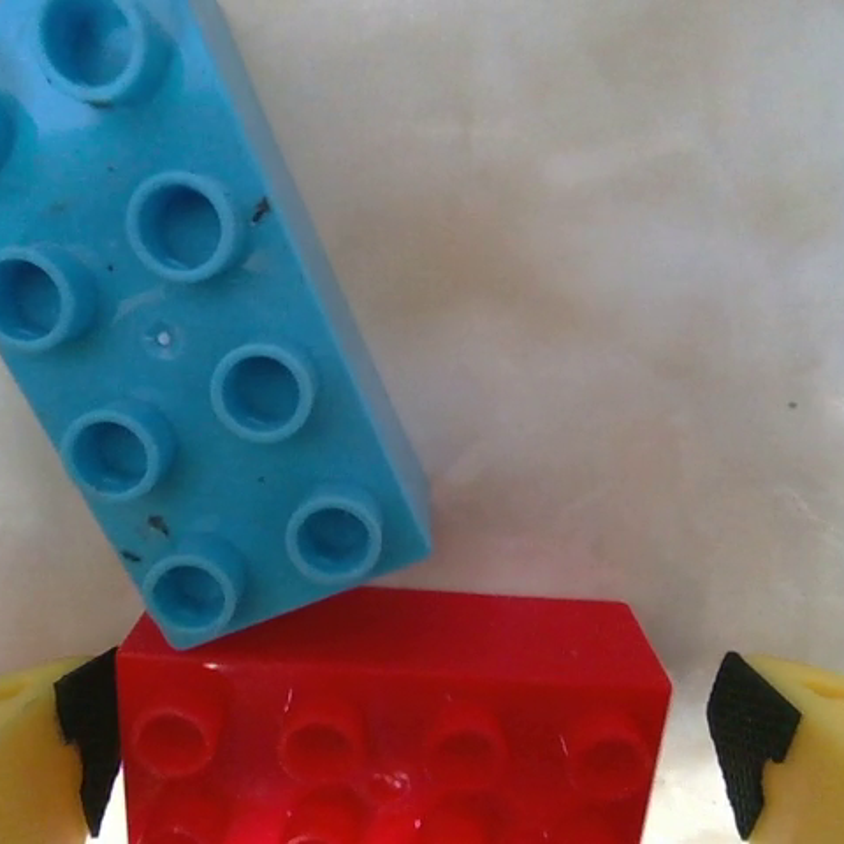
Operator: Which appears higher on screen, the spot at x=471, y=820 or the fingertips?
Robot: the fingertips
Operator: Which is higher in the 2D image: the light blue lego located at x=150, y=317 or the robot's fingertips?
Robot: the light blue lego located at x=150, y=317
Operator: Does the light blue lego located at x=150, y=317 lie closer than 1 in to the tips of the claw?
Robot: no
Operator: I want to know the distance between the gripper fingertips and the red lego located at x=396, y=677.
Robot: 1.9 cm
